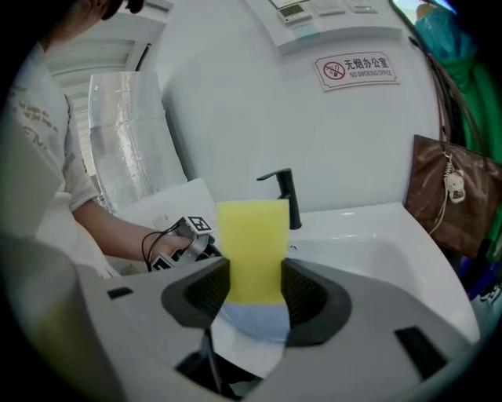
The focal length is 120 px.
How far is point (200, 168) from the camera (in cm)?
56.9
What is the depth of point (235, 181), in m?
0.508
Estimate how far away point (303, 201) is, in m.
0.409
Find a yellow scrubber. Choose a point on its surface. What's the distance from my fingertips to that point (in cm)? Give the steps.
Where the fingertips would meet: at (246, 256), depth: about 10.7 cm
Yellow scrubber: at (253, 229), depth: about 10.2 cm
Ahead = object depth - fingertip depth = 10.2 - 10.7 = -0.5 cm
Right of the fingertips: about 0.7 cm
Down from the fingertips: about -2.8 cm
Straight-line distance = sqrt(ahead^2 + right^2 + down^2) = sqrt((-0.5)^2 + 0.7^2 + (-2.8)^2) = 2.9 cm
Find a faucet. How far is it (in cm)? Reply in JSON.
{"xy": [285, 176], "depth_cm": 28.9}
